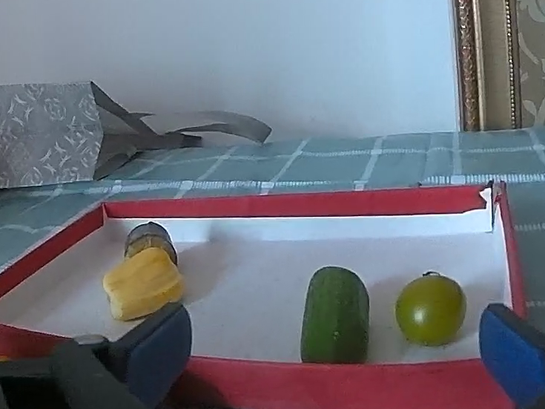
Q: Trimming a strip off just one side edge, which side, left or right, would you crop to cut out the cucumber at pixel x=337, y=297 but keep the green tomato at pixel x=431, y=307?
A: left
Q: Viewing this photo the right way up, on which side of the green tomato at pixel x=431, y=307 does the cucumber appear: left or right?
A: left
